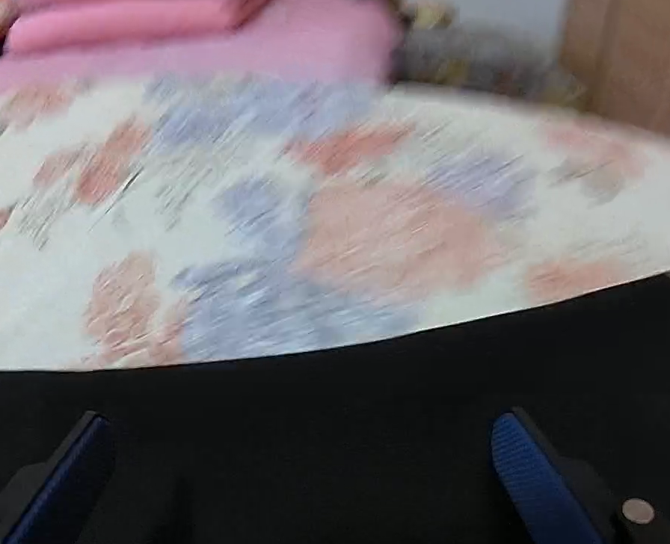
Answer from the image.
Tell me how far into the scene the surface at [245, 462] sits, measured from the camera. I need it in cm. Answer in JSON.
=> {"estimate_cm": 14}
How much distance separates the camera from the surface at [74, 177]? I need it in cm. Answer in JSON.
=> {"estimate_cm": 30}
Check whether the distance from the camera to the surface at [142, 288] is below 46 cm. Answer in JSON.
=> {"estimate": true}
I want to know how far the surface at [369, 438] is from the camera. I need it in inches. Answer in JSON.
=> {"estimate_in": 6}
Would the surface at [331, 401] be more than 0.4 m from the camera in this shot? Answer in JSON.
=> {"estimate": false}
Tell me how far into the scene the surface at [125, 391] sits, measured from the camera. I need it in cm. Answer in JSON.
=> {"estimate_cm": 16}
